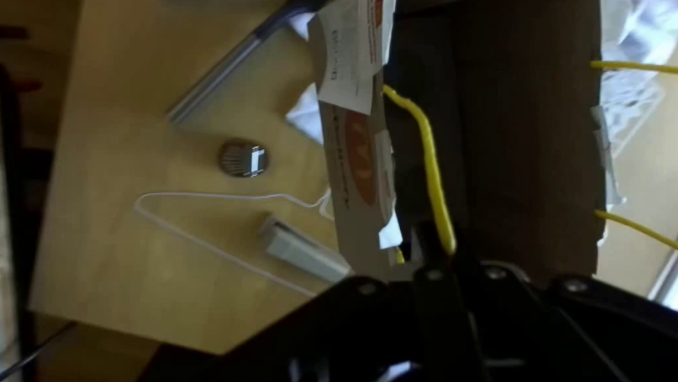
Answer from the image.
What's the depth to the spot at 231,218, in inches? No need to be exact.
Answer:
Roughly 27 inches from the viewpoint.
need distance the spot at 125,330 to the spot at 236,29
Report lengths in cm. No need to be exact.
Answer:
Straight line: 46 centimeters.
